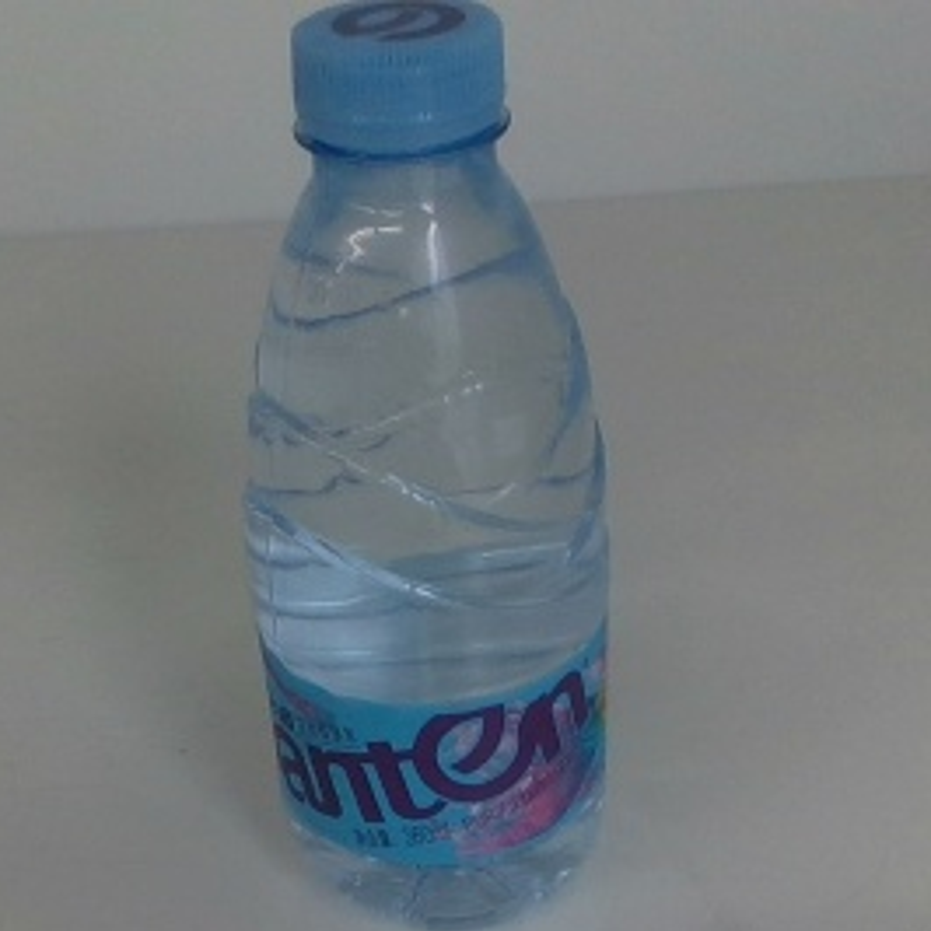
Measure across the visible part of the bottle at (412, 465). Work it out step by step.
Physical span ~ 6.1 cm
Endpoints: (253, 465), (603, 465)
Span in pixels = 603 - 253 = 350 px
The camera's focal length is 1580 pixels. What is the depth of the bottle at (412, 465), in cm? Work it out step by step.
Distance = focal length * physical span / span in pixels = 1580 * 6.1 / 350 = 27.5 cm
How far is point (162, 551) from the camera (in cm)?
44.0
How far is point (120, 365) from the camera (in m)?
0.537
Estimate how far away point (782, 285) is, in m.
0.553
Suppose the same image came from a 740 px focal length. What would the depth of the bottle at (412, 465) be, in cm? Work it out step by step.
Distance = focal length * physical span / span in pixels = 740 * 6.1 / 350 = 12.9 cm
